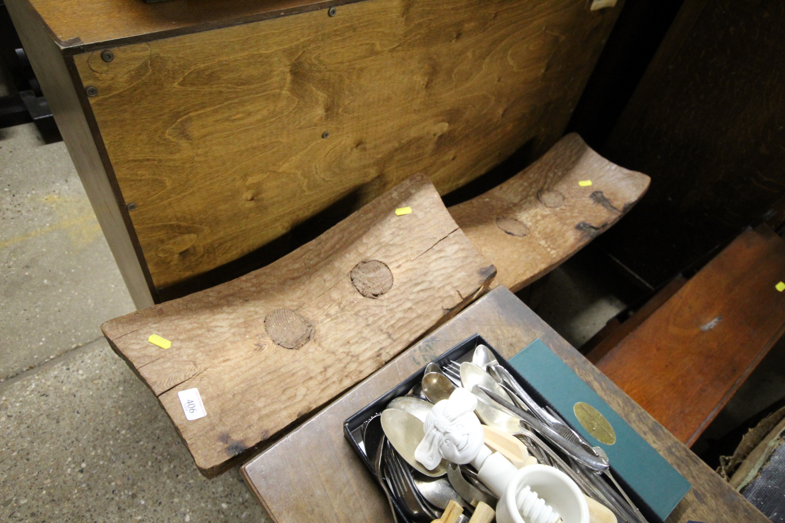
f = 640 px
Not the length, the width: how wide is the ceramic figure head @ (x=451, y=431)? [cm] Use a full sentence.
For the ceramic figure head @ (x=451, y=431), the width is 5.3 cm.

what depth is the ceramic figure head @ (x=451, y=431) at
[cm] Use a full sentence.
In this image, the depth of the ceramic figure head @ (x=451, y=431) is roughly 53.1 cm.

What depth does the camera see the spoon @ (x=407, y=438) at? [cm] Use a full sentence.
In camera coordinates, the spoon @ (x=407, y=438) has a depth of 59.2 cm.

